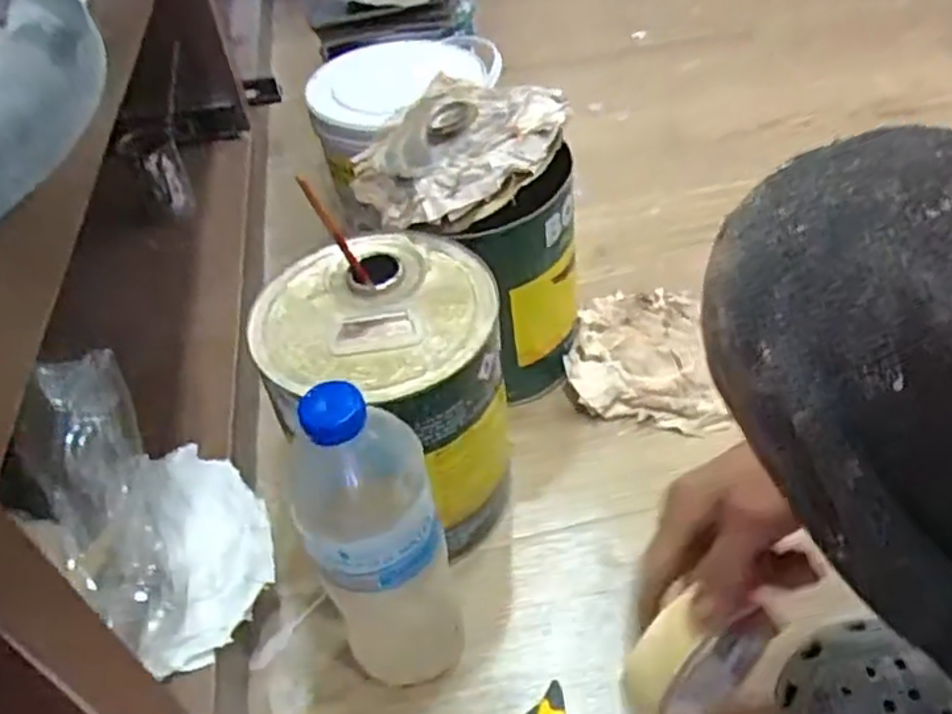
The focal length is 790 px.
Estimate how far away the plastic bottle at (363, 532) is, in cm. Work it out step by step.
Edge pixels: (331, 380), (409, 686)
Real size ~ 19.0 cm
Size in the image = sqrt((409 - 331)**2 + (686 - 380)**2) = 316 px
Distance from the camera = focal length * real size / size in the image = 790 * 19.0 / 316 = 47.5 cm
